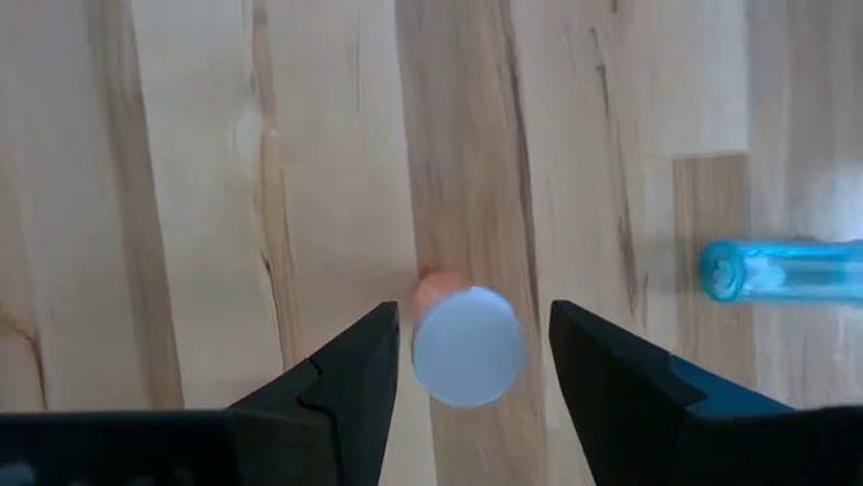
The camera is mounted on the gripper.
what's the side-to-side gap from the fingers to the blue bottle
Probably 12 cm to the right.
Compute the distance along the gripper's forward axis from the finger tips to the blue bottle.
That'd be 5 cm.
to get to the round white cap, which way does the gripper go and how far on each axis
0 cm to the left, 0 cm down and 1 cm back in the gripper frame.
